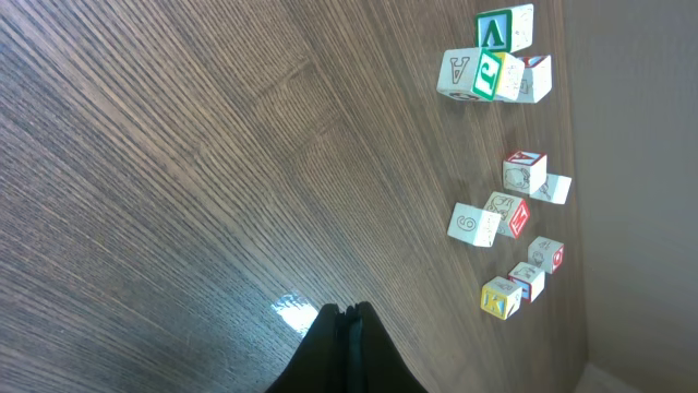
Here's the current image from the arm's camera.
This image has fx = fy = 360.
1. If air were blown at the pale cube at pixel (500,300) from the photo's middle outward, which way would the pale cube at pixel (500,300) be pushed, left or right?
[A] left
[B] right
B
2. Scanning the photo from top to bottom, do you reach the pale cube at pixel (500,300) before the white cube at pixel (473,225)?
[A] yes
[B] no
B
